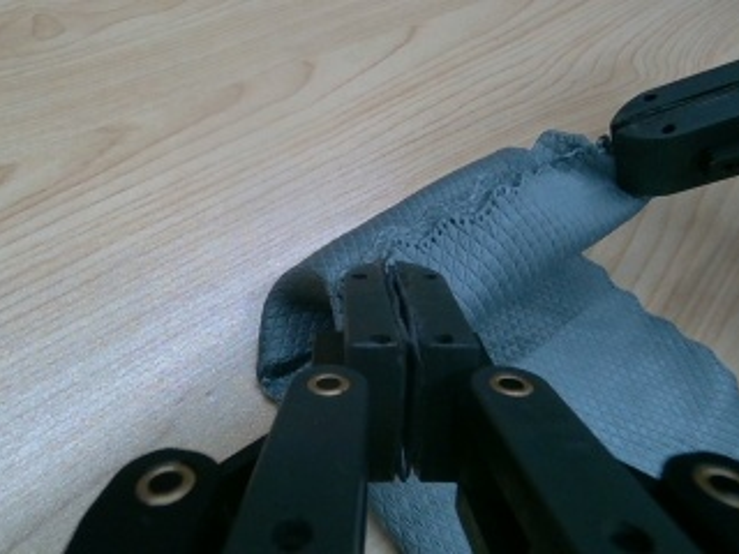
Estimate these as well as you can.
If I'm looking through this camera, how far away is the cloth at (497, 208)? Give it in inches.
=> That's 4 inches.
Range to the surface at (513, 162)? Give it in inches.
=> 5 inches or so.
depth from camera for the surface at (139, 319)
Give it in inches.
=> About 5 inches.
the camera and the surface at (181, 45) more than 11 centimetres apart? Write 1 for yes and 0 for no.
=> 1
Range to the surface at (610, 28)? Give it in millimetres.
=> Roughly 286 millimetres.
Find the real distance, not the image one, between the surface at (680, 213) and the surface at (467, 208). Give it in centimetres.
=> roughly 15 centimetres
